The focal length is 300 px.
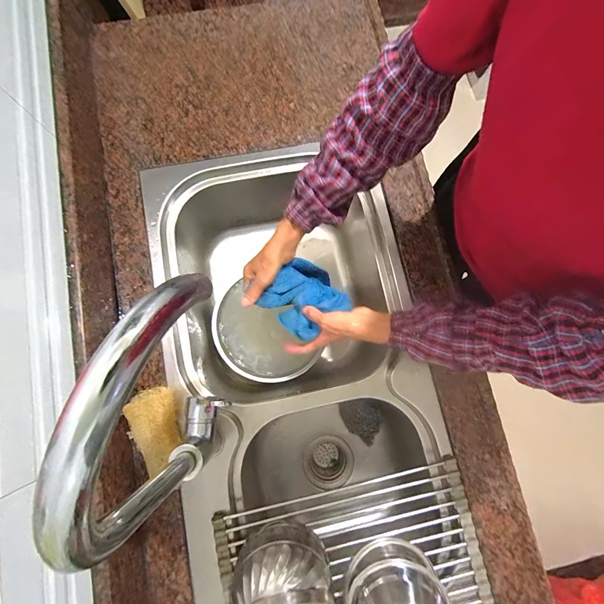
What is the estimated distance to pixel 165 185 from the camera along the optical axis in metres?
0.526

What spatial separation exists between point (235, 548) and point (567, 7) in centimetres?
65.1

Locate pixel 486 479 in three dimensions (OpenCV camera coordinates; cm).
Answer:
(28.6, 27.4, 46.4)

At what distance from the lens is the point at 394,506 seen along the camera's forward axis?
1.492ft

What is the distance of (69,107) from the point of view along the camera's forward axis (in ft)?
1.529

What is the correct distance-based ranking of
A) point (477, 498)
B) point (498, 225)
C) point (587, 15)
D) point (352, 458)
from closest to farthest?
1. point (587, 15)
2. point (498, 225)
3. point (477, 498)
4. point (352, 458)

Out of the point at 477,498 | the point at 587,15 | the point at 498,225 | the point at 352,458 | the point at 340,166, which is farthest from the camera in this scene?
the point at 352,458

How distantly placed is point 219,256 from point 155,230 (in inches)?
8.44

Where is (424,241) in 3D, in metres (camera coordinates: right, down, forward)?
(0.216, -0.106, 0.527)

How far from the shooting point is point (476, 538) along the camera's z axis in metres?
0.445

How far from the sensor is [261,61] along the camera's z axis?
571 mm

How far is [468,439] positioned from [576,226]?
1.211 ft

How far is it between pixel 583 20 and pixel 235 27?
61.0 cm

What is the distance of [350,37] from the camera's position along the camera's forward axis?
0.584 metres

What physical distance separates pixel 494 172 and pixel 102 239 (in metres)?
0.540

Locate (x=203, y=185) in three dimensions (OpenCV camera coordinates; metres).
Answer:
(-0.180, -0.214, 0.550)

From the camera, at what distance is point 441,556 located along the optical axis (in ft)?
1.462

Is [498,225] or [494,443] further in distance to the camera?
[494,443]

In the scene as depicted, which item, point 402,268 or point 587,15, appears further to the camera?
point 402,268

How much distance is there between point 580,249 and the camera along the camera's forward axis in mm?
241

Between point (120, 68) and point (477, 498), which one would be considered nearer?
point (477, 498)

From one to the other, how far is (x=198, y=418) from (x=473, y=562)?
0.453m

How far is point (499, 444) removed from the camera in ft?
1.546
